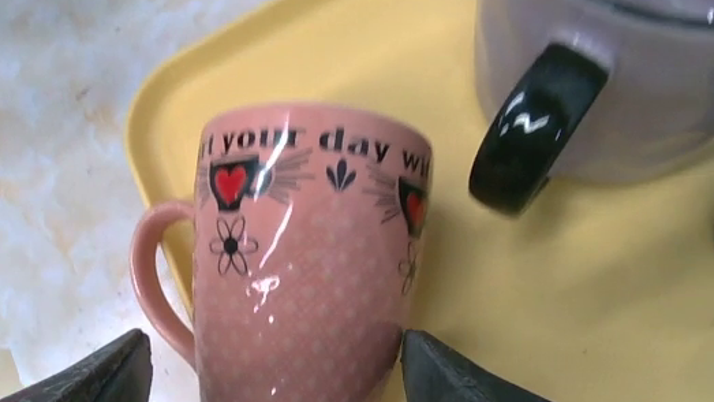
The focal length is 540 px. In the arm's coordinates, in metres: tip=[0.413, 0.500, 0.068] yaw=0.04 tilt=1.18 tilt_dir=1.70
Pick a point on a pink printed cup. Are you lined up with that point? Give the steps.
Pink printed cup: at (309, 208)
Spot straight below the gripper: (278, 341)
Error right in the image ≈ 0.013 m
Error up in the image ≈ 0.026 m
Image right, in the arm's axes = (cos(yaw), sin(yaw)) = (cos(0.04), sin(0.04)) = (0.999, 0.040)
Image up, in the arm's axes = (-sin(yaw), cos(yaw)) = (-0.040, 0.999)
Move = error right × image right + error up × image up = 0.013 × (0.999, 0.040) + 0.026 × (-0.040, 0.999) = (0.012, 0.026) m
Target = tip + move = (0.413, 0.500) + (0.012, 0.026) = (0.425, 0.526) m
Length of the move = √(0.012² + 0.026²) = 0.029 m
Lined up (within 0.02 m)? 0.029 ≥ 0.02, so no
